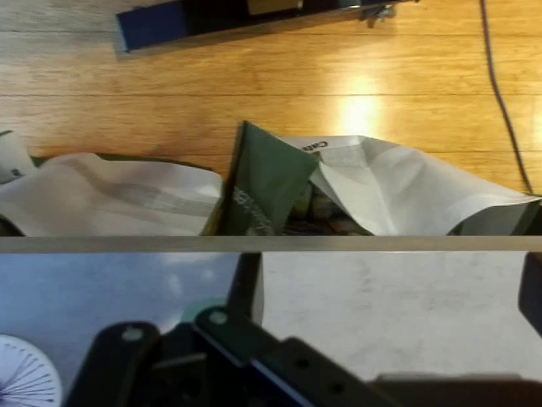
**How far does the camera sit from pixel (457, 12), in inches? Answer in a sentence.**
The distance between the lens and pixel (457, 12) is 45.3 in.

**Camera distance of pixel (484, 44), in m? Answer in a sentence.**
The z-distance from the camera to pixel (484, 44) is 1.161 m.

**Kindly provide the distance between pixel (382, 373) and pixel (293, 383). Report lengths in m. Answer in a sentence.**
The actual distance between pixel (382, 373) and pixel (293, 383) is close to 0.366 m.

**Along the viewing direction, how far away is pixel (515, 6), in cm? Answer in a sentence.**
The distance from the camera to pixel (515, 6) is 115.7 cm.

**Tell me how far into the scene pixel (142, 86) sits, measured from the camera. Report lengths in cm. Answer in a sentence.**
Seen from the camera, pixel (142, 86) lies at a depth of 114.2 cm.

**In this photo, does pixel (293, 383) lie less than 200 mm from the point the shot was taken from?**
Yes.

